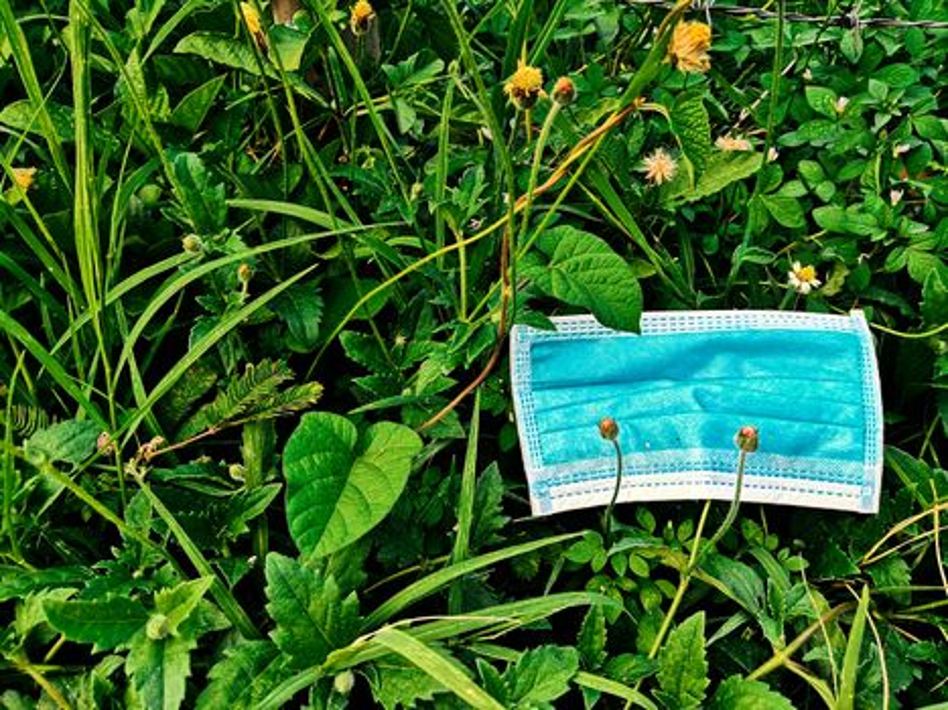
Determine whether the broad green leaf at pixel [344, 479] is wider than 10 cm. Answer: no
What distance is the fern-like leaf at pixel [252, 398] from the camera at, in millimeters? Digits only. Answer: 767
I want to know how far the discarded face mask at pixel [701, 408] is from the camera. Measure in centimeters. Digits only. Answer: 78.4
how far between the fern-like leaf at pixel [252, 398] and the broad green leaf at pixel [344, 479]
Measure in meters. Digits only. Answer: 0.083
